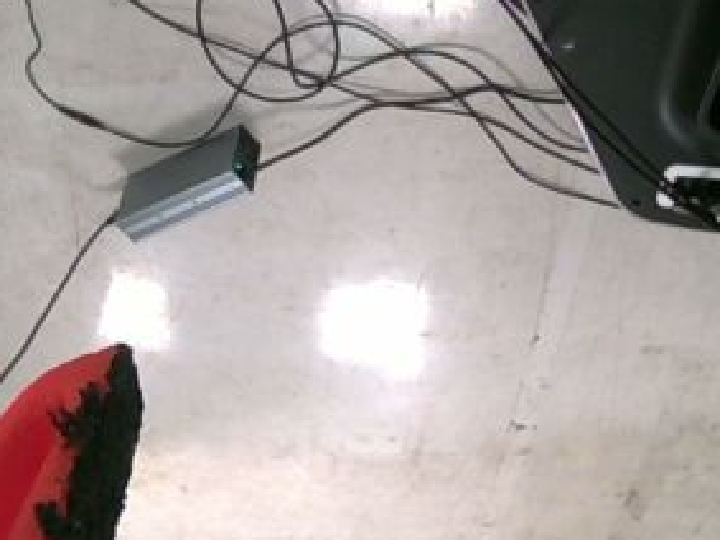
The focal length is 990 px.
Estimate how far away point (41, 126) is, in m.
1.405
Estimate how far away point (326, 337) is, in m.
1.687
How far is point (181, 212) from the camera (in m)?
1.353
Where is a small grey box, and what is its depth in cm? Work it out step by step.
Location: (209, 174)
Edge pixels: (120, 211), (258, 152)
Span in pixels = √((258 - 120)² + (211 - 152)²) = 150 px
True span ≈ 21.0 cm
Distance = focal length × true span / span in pixels = 990 × 21.0 / 150 = 138.6 cm
